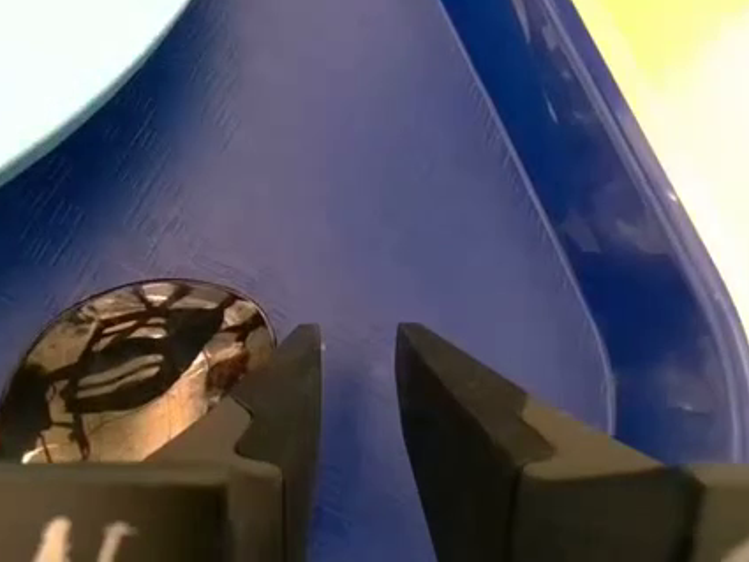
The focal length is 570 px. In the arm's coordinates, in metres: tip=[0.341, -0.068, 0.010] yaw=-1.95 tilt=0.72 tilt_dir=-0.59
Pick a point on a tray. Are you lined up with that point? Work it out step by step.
Tray: at (474, 192)
Spot straight below the gripper: (334, 357)
Gap right in the picture ≈ 0.039 m
Gap up in the picture ≈ 0.043 m
Picture right, in the arm's axes = (cos(yaw), sin(yaw)) = (cos(-1.95), sin(-1.95)) = (-0.370, -0.929)
Picture up, in the arm's axes = (-sin(yaw), cos(yaw)) = (0.929, -0.370)
Move = gap right × picture right + gap up × picture up = 0.039 × (-0.370, -0.929) + 0.043 × (0.929, -0.370) = (0.026, -0.052) m
Target = tip + move = (0.341, -0.068) + (0.026, -0.052) = (0.367, -0.120) m
Distance to move = √(0.026² + (-0.052)²) = 0.058 m
Lined up (within 0.02 m)? 0.058 ≥ 0.02, so no
